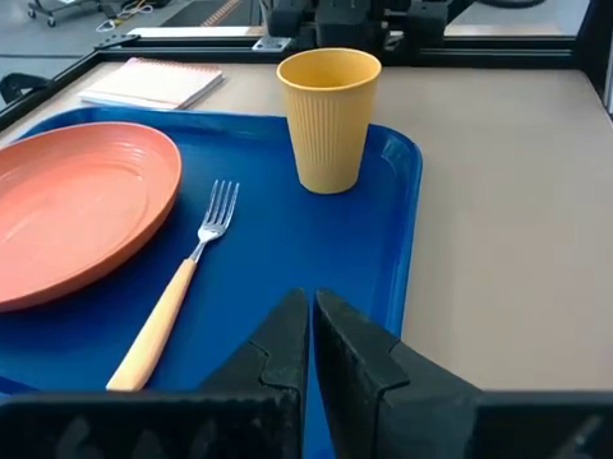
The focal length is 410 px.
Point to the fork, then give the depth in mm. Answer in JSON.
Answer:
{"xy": [185, 273], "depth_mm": 316}

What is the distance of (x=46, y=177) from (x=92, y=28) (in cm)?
441.1

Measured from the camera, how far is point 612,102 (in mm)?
479

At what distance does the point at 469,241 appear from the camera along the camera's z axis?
340 millimetres

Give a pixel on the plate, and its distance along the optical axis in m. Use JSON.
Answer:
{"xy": [40, 211], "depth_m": 0.390}

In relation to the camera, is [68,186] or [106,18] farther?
[106,18]

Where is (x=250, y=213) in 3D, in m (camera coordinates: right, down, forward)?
(-0.052, -0.015, 0.379)

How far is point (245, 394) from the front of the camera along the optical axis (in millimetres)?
35

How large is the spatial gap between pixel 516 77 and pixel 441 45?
115mm

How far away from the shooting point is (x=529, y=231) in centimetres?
34.6

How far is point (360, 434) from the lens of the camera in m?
0.066

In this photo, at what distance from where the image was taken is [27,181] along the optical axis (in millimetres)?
428

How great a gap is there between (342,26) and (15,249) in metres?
0.367

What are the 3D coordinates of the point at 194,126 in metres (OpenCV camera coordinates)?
(-0.138, -0.126, 0.498)

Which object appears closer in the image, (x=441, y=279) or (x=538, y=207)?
(x=441, y=279)

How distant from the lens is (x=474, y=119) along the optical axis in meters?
0.483

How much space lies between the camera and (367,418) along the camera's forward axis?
6.3 cm

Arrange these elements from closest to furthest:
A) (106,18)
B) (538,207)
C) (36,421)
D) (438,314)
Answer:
(36,421), (438,314), (538,207), (106,18)

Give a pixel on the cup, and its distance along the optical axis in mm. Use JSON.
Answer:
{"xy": [331, 117], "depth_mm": 333}

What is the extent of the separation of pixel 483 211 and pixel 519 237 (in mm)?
39
